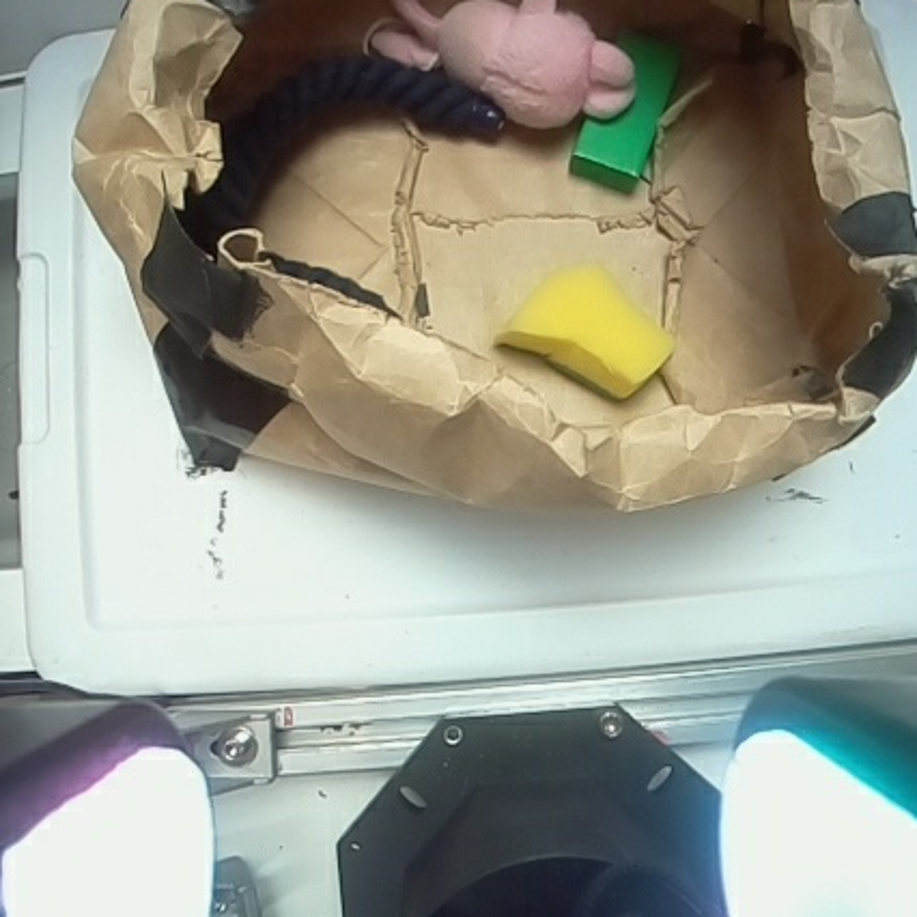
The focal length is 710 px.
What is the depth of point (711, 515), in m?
0.286
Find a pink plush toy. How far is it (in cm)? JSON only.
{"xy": [513, 57], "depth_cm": 26.7}
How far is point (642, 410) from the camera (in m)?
0.289
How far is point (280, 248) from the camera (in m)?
0.304
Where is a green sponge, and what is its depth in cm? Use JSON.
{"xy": [629, 113], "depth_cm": 28.4}
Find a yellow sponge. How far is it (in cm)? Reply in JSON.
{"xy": [588, 330], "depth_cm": 27.1}
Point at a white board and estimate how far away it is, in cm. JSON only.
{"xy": [502, 582], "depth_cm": 28.8}
